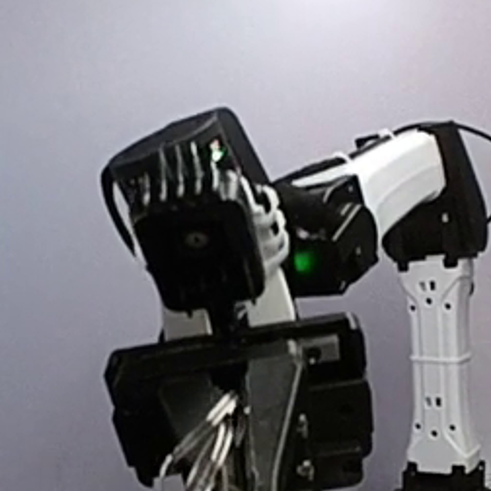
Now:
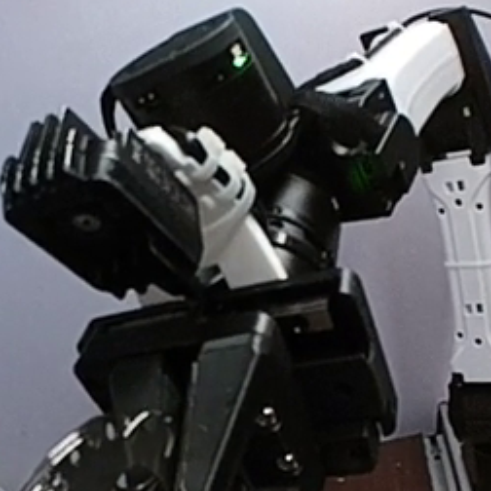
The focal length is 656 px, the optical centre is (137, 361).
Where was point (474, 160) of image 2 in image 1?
[447, 263]
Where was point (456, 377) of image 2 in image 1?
[411, 466]
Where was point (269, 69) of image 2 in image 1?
moved
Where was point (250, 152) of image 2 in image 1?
moved
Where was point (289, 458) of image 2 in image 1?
moved
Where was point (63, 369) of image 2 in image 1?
[29, 434]
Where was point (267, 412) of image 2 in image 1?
moved
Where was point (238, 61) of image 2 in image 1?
moved
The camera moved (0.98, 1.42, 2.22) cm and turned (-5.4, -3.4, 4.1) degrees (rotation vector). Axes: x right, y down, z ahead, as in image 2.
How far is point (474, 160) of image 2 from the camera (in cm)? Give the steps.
Match in image 1: (447, 263)
Lens distortion: too large to triangulate
Estimated depth ≈ 45.6 cm
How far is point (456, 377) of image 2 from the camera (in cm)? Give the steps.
Match in image 1: (411, 466)
Lens distortion: too large to triangulate
Estimated depth ≈ 52.8 cm
